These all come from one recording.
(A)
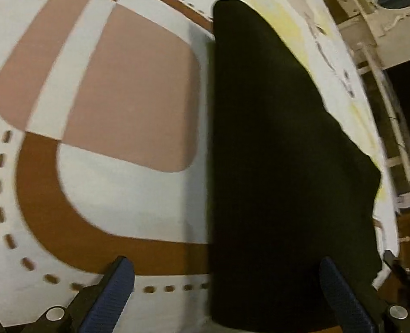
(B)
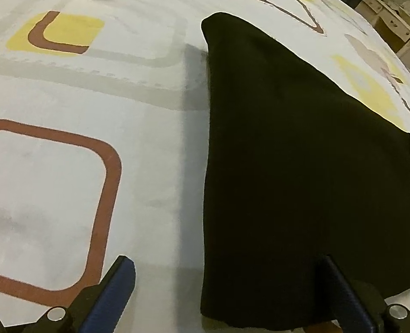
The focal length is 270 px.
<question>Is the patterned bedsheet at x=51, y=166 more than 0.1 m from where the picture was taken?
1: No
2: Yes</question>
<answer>2</answer>
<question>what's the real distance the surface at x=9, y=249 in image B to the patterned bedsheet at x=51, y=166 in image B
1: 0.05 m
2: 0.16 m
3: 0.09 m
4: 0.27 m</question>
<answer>1</answer>
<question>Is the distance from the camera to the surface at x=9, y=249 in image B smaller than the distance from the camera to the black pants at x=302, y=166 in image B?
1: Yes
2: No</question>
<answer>1</answer>
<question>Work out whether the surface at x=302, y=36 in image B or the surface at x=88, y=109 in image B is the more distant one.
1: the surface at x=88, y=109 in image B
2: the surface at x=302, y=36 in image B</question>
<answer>2</answer>
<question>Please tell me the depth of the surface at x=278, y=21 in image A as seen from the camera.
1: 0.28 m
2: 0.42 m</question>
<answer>2</answer>
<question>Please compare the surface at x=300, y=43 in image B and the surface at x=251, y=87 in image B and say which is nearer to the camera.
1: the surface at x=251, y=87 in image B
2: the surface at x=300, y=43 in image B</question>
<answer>1</answer>
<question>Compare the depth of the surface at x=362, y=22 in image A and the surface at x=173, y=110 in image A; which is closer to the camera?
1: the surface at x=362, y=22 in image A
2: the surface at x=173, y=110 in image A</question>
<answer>2</answer>
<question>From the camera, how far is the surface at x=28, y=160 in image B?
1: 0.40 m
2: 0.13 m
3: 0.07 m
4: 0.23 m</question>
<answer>2</answer>
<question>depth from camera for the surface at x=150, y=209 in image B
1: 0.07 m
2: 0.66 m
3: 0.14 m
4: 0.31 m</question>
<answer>3</answer>
